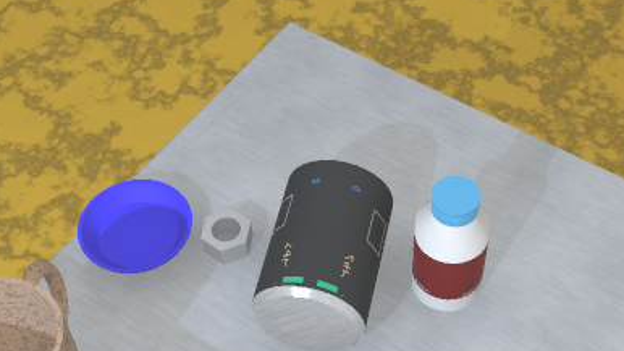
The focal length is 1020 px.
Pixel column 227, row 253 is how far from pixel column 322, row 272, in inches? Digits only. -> 4.3
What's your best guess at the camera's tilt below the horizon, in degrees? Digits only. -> 51
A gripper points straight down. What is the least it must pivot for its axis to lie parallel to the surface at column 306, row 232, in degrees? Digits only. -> 77
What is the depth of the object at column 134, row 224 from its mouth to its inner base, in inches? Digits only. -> 0.5
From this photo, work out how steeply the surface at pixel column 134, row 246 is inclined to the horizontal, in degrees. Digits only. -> 0
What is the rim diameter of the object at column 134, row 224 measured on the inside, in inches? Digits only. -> 3.0
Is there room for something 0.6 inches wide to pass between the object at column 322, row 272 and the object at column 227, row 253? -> Yes
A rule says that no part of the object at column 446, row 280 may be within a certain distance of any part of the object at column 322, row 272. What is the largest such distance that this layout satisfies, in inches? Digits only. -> 0.8
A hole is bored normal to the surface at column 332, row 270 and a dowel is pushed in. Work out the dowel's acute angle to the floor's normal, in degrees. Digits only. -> 21
